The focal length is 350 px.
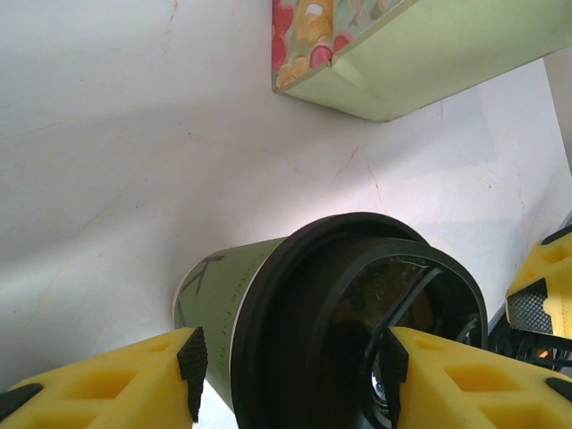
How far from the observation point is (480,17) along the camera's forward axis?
15.2 centimetres

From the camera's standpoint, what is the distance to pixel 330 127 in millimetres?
263

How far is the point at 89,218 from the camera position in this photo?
0.169m

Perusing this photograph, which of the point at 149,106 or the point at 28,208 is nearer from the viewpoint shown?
the point at 28,208

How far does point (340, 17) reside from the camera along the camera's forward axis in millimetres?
186

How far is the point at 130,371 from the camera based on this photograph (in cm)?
7.0

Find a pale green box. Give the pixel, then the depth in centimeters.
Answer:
(420, 54), 18.2 centimeters

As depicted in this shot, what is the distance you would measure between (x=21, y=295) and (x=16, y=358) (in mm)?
27

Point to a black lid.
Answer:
[304,331]

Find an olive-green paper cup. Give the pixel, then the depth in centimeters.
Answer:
[222, 284], 12.8 centimeters

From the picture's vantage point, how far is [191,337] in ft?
0.274

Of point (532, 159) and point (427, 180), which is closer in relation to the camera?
point (427, 180)

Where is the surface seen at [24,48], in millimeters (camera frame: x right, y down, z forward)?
(-120, -75, 159)

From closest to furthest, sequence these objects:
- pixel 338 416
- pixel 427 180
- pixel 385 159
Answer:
pixel 338 416
pixel 385 159
pixel 427 180

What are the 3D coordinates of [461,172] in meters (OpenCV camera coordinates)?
(0.183, -0.043, 0.365)

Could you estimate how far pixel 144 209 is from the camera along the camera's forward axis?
18.3 cm

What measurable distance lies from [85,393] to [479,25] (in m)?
0.196

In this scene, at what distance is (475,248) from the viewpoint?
36.8 cm

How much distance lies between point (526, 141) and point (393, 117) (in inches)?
11.92

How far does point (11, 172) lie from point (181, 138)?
0.080 m
